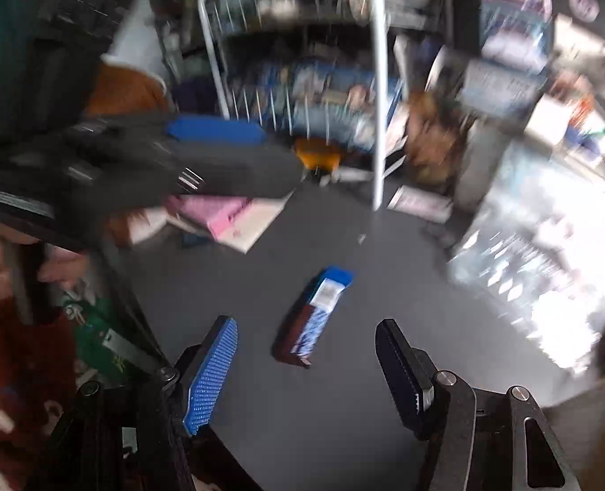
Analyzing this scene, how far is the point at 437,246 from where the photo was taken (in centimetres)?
30.7

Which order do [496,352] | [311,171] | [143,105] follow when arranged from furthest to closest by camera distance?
[311,171] → [143,105] → [496,352]

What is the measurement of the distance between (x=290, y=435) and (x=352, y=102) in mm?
392

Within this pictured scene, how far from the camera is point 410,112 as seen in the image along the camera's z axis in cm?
33.0

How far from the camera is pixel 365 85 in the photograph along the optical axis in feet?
1.07

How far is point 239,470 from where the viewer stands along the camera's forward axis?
6.58 inches

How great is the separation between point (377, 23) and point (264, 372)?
0.35m

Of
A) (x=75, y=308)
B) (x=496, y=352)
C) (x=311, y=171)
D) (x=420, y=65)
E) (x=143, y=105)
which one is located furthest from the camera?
(x=75, y=308)

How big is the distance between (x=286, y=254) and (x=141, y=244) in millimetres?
240

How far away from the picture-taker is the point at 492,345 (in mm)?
211

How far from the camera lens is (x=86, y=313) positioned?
22.89 inches

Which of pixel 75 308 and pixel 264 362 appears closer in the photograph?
pixel 264 362

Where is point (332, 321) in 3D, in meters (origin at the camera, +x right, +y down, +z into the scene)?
(0.030, 0.075, 0.260)

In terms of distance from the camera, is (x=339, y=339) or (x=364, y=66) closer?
(x=339, y=339)

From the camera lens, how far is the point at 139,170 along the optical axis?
63 mm

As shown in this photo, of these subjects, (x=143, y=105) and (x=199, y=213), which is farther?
(x=199, y=213)

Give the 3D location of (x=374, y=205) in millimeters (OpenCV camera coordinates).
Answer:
(99, -54, 364)

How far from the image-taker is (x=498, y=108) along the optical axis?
237 millimetres

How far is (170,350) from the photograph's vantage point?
0.25m

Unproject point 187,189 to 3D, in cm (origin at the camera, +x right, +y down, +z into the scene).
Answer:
(-3.5, -1.7, 7.6)

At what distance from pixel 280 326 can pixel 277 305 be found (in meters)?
0.03

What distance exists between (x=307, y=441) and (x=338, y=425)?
0.03 meters

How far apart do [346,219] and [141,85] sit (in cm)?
32.8
